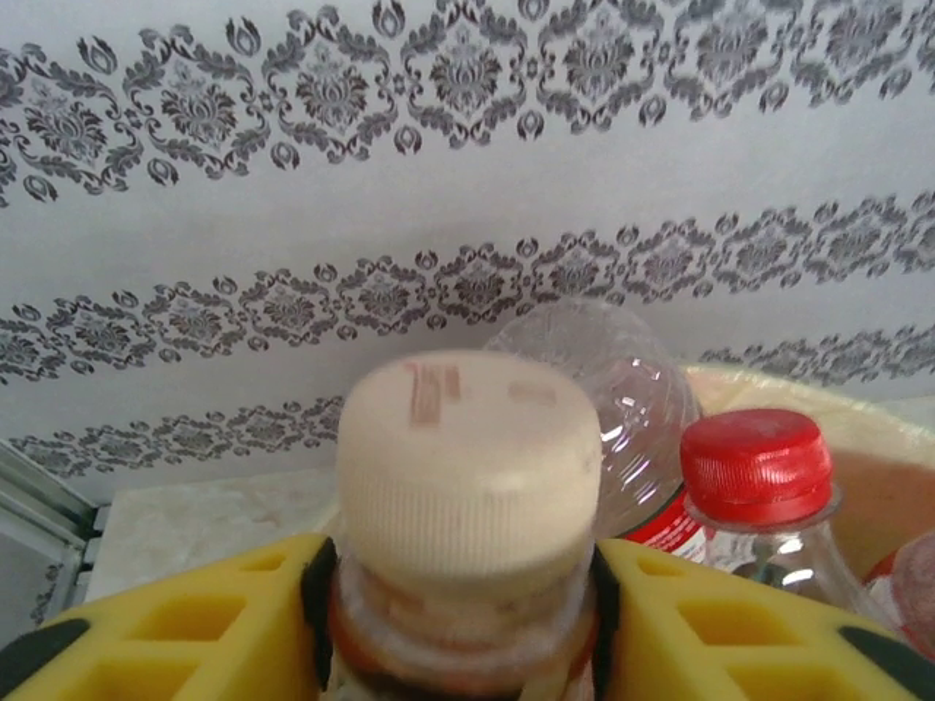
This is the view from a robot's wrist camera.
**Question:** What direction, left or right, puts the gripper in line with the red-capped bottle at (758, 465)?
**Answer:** right

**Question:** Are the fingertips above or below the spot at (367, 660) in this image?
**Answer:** above

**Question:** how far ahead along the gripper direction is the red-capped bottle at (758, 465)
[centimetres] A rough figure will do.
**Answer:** roughly 3 centimetres

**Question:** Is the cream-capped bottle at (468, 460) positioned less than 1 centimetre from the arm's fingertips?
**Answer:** nope

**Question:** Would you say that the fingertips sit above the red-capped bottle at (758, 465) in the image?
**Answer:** nope

